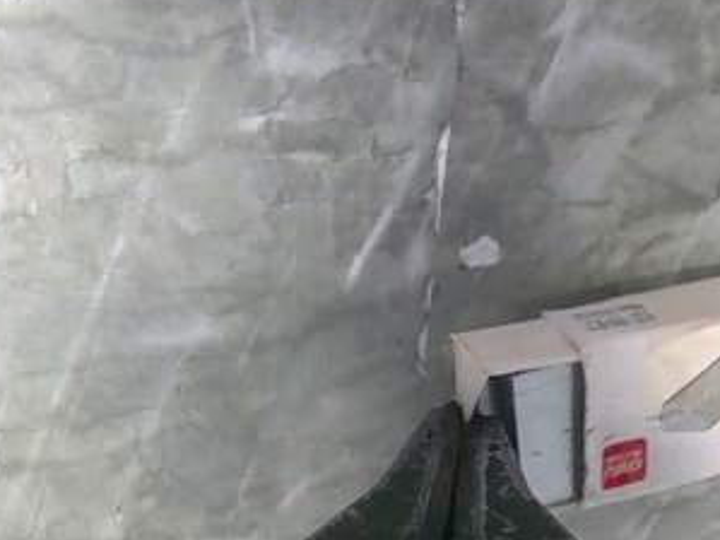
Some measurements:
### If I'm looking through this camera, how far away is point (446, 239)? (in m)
That's 0.16 m.

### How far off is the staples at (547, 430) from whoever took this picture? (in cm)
The staples at (547, 430) sits about 15 cm away.

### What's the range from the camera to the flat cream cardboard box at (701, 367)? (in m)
The camera is 0.15 m from the flat cream cardboard box at (701, 367).

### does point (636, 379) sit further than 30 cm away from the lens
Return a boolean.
False

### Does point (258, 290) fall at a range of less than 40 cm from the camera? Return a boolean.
True

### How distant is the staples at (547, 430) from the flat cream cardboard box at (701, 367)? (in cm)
3 cm

